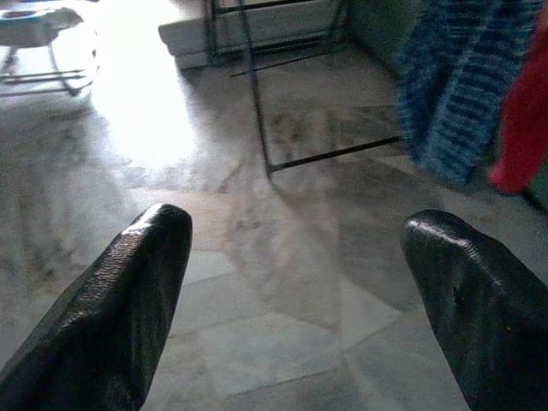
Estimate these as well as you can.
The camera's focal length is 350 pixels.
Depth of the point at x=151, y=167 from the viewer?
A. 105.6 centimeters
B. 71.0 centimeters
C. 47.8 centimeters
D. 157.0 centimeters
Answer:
A
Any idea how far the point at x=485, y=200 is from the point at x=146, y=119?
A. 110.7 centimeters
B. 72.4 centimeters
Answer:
A
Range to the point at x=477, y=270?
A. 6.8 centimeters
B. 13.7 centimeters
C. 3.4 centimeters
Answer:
A
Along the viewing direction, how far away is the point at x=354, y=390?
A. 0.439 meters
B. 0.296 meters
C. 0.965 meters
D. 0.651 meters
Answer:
D
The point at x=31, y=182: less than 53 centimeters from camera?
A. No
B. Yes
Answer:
A
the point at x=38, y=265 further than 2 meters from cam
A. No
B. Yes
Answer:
A
